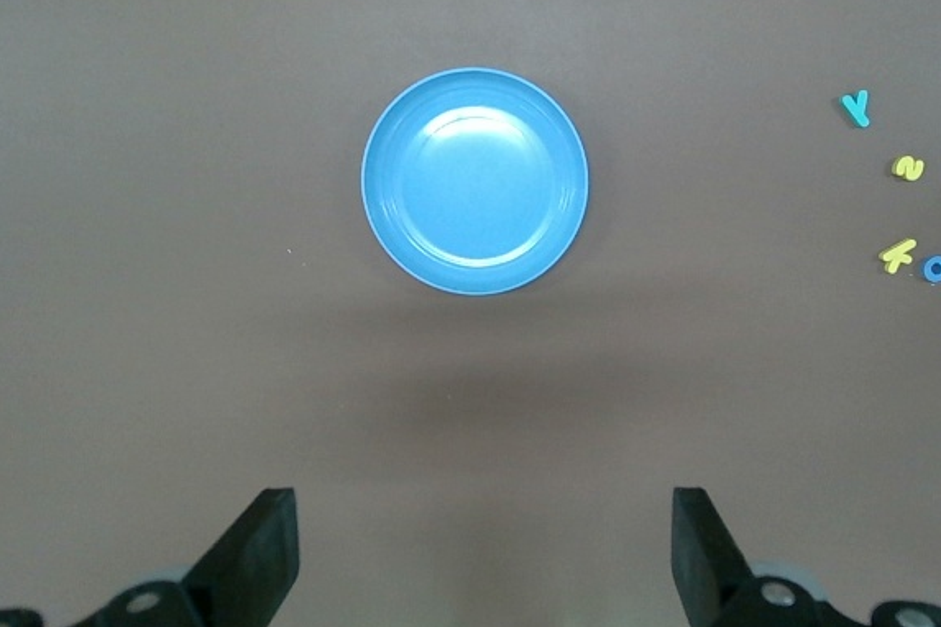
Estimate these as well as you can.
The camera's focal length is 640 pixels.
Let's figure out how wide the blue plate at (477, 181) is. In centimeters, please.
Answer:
About 19.9 centimeters.
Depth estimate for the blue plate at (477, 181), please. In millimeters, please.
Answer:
Its depth is about 571 millimeters.
